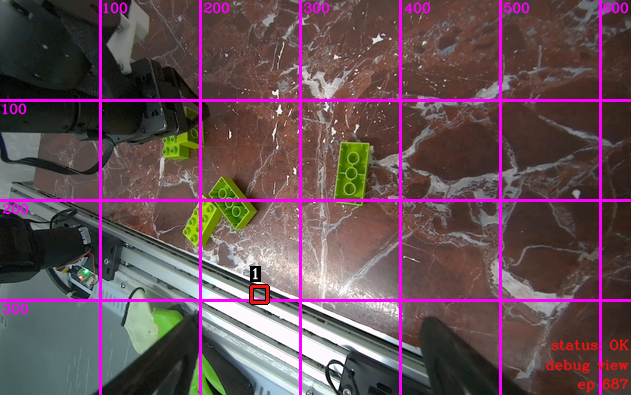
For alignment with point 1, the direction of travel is left.
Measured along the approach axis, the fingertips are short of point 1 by six inches.
